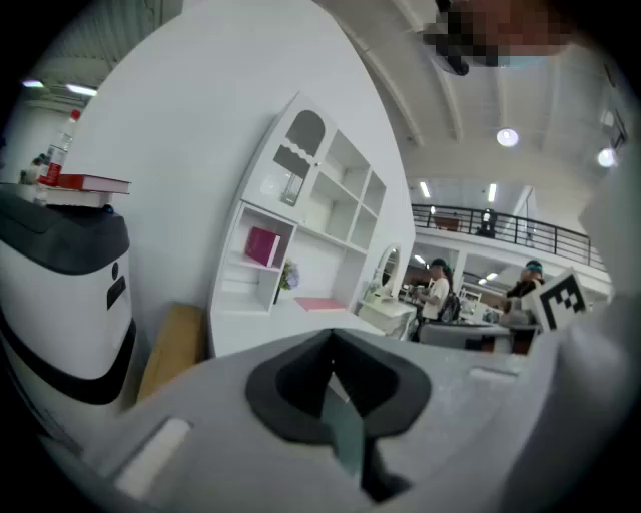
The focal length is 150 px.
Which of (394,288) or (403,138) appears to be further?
(403,138)

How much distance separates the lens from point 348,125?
1030mm

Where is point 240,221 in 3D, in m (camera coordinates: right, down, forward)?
(-0.459, -0.186, 0.767)

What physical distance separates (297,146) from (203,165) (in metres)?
0.485

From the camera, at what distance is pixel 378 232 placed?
1.703m

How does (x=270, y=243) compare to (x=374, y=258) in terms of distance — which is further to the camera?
(x=374, y=258)

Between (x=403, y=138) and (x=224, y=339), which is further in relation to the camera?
(x=403, y=138)

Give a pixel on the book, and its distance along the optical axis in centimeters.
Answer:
[263, 246], 72.6 centimeters

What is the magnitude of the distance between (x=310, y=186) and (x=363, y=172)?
54.5cm

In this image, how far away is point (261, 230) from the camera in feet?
2.485

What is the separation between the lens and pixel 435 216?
3954mm

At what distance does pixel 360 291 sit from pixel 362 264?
0.627 m

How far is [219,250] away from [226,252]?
95 millimetres

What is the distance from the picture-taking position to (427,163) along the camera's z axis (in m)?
2.875

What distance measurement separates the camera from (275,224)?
90.5cm

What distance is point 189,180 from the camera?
553mm

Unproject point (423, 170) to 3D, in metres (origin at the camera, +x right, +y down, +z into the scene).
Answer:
(2.400, -2.045, 2.979)

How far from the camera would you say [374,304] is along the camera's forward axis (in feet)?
5.690
